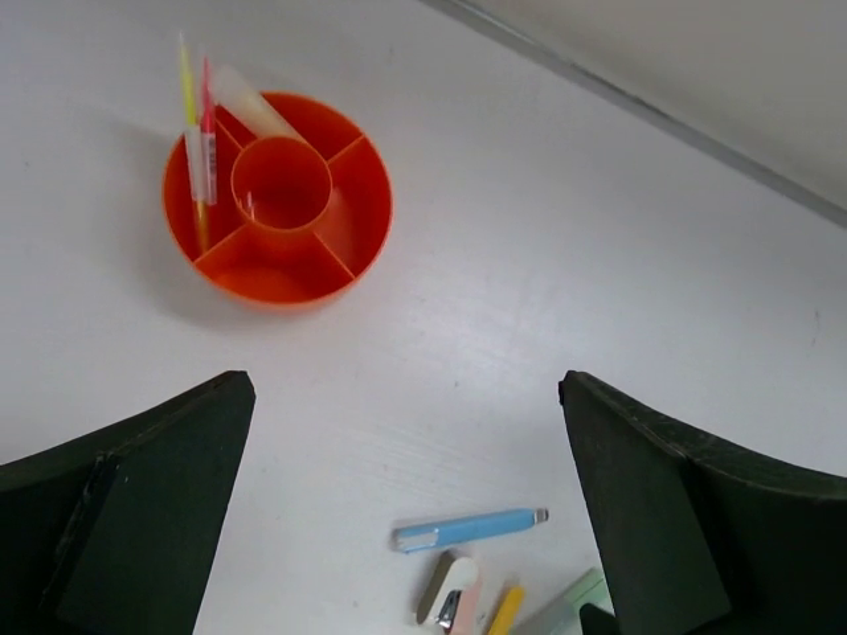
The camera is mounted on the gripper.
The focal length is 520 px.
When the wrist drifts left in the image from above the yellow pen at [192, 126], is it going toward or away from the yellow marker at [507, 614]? away from
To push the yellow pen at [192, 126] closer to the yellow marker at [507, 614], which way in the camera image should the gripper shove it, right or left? right
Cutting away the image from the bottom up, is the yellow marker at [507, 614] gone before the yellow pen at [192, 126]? yes
